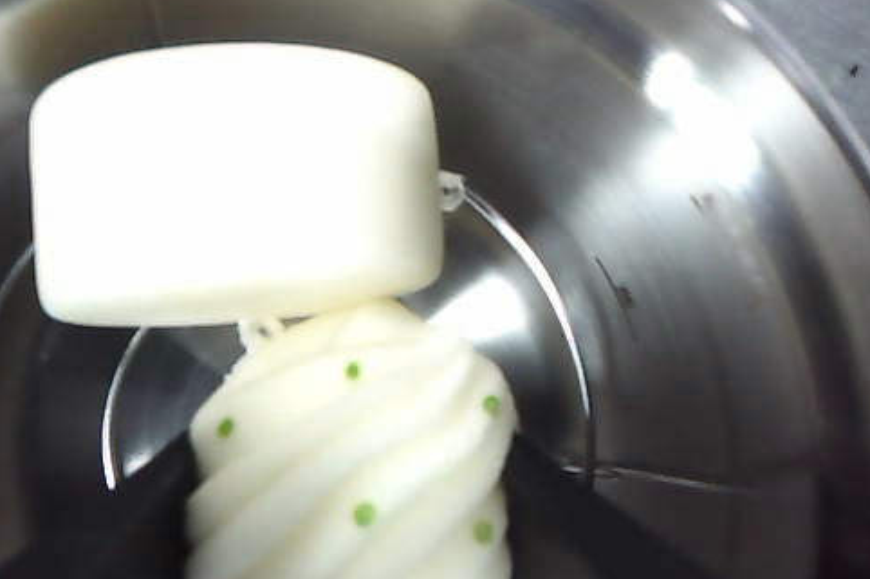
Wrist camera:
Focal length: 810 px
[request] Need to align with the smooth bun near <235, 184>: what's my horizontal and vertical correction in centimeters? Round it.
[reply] Left by 1 cm, up by 4 cm.
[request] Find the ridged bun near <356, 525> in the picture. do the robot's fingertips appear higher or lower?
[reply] Higher.
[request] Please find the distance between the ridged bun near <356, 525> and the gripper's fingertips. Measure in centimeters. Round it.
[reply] 3 cm.
